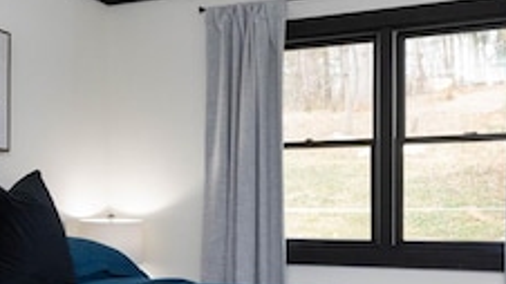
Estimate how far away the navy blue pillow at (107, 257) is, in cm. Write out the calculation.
Edges: (76, 279), (147, 274)
Actual size ≈ 33.6 cm
Apparent size = √((147 − 76)² + (279 − 274)²) = 71 px
Focal length ≈ 670 px
Distance = focal length × actual size / apparent size = 670 × 33.6 / 71 = 317.1 cm
